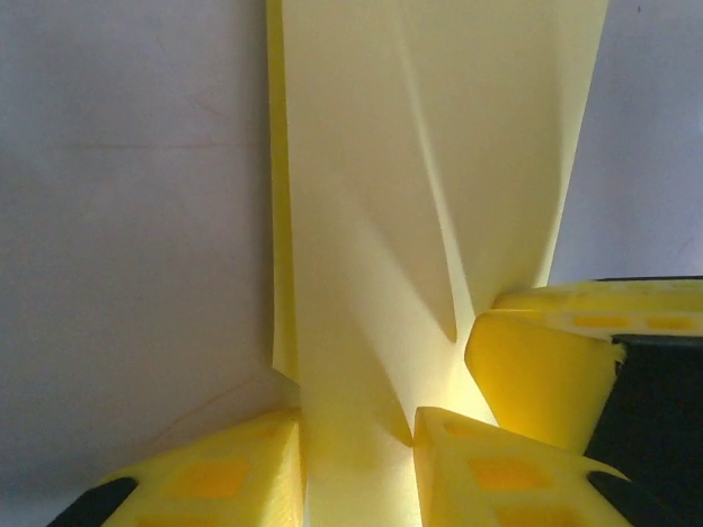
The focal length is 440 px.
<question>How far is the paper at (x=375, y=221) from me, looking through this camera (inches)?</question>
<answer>3.7 inches</answer>
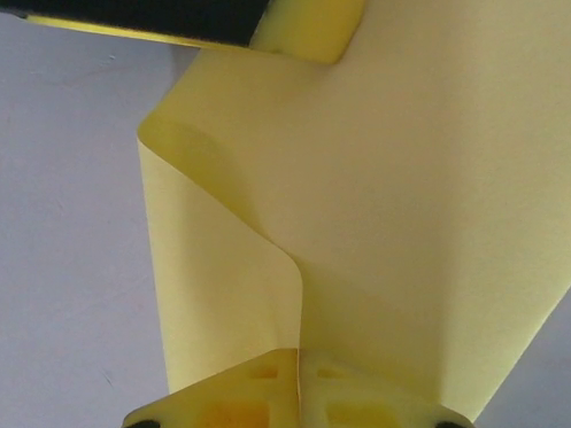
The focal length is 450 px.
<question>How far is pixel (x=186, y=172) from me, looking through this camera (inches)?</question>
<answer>4.5 inches</answer>
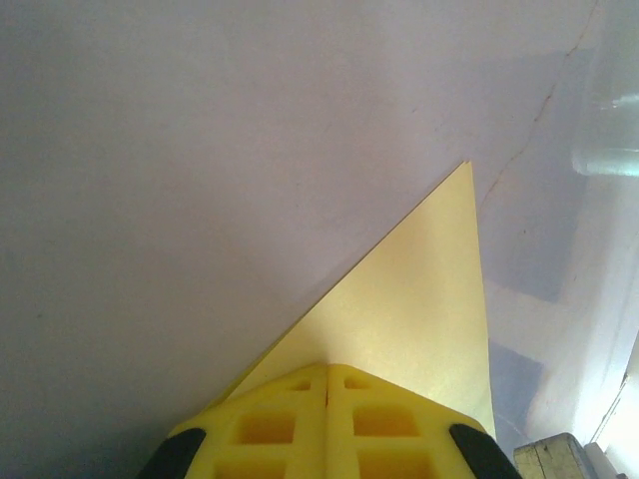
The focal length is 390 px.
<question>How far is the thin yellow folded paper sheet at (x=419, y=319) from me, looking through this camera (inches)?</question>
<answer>4.7 inches</answer>
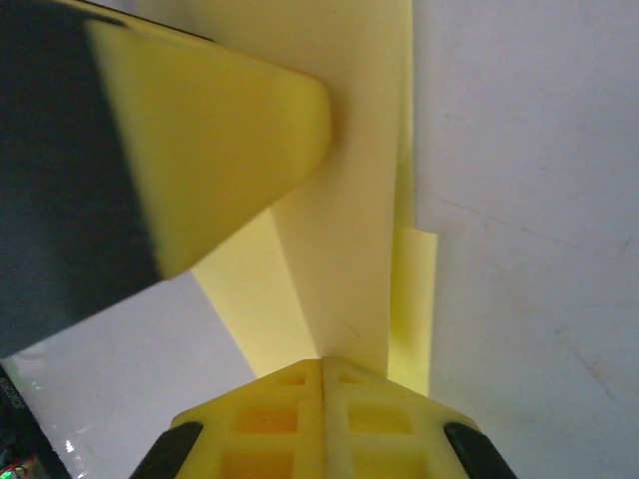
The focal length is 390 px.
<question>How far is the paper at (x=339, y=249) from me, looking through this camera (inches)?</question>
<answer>3.7 inches</answer>
